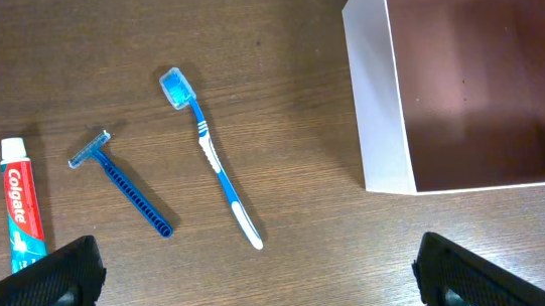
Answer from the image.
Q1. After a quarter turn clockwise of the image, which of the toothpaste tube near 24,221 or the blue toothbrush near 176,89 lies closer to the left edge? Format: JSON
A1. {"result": "the toothpaste tube"}

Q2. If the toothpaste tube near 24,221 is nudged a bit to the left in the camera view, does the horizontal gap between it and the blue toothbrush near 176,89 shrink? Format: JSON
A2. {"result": "no"}

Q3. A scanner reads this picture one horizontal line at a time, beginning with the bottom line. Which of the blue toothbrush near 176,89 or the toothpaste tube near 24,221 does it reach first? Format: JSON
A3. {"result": "the toothpaste tube"}

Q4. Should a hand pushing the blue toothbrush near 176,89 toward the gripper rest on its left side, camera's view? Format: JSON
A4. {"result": "yes"}

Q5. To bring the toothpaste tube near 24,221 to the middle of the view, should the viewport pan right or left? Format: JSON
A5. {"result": "left"}

